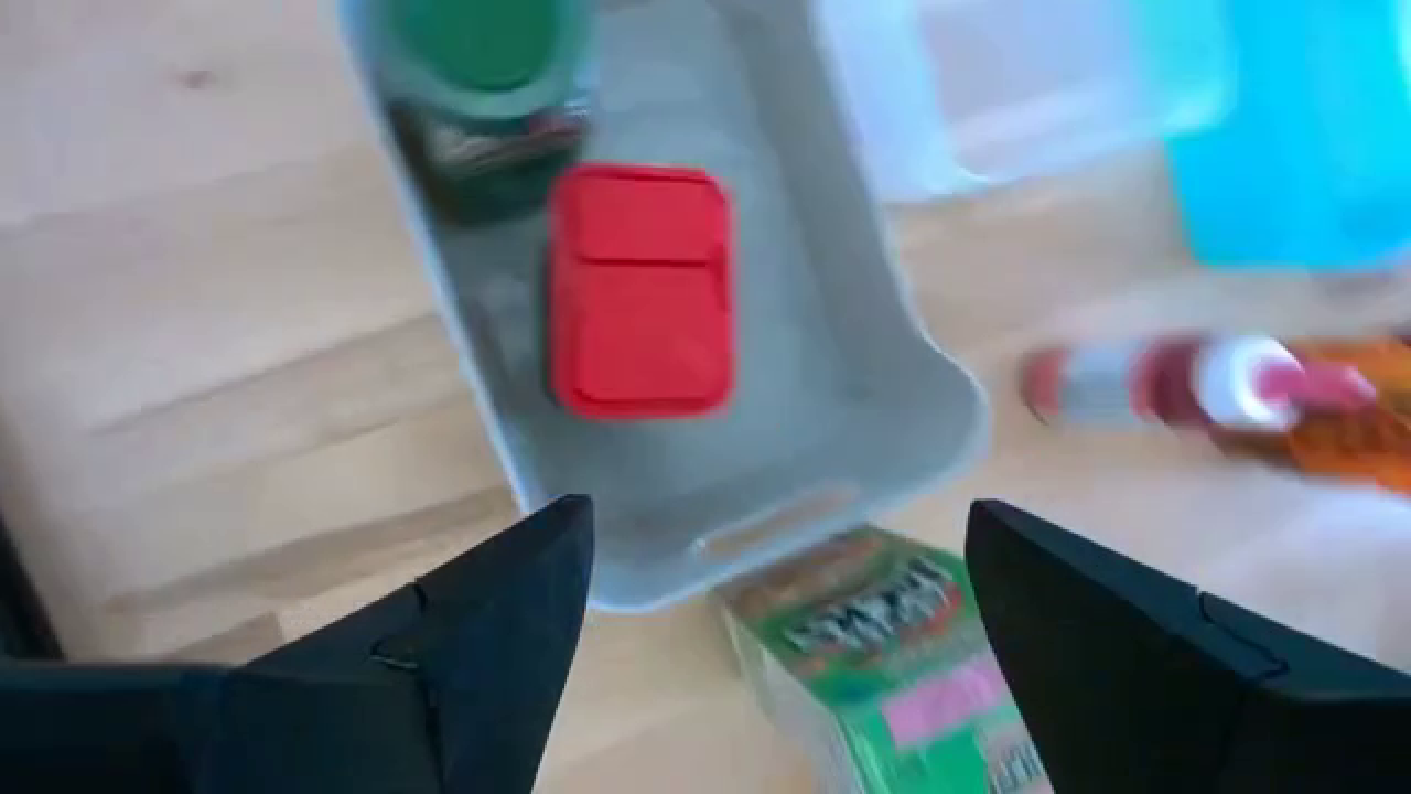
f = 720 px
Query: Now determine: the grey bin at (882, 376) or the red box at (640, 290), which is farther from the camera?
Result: The grey bin is more distant.
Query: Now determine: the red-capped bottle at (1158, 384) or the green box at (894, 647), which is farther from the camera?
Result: The red-capped bottle is more distant.
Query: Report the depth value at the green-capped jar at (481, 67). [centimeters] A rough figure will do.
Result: I'd estimate 15 centimeters.
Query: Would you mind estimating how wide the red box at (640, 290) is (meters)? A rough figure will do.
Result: Best guess: 0.05 meters.
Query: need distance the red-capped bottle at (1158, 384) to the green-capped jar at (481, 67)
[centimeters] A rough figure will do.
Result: About 24 centimeters.
